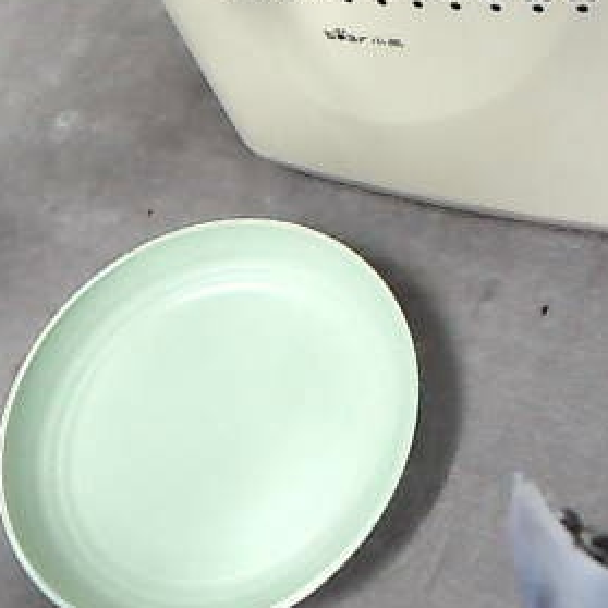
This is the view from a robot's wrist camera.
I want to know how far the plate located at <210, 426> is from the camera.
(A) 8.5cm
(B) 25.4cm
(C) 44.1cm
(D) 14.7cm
C

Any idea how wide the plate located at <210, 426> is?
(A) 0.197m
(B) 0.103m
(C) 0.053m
A

